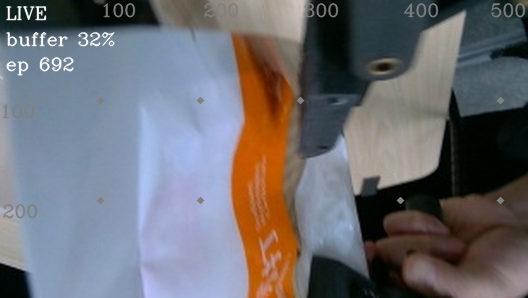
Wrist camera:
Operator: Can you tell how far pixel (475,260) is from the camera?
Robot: 8.7 inches
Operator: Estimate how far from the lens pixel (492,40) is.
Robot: 46.0 inches
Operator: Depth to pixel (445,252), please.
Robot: 9.0 inches
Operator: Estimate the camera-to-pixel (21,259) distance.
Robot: 20.5 inches
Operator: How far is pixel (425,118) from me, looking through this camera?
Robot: 14.7 inches
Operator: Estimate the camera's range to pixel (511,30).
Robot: 45.2 inches
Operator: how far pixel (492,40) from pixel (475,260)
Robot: 47.2 inches
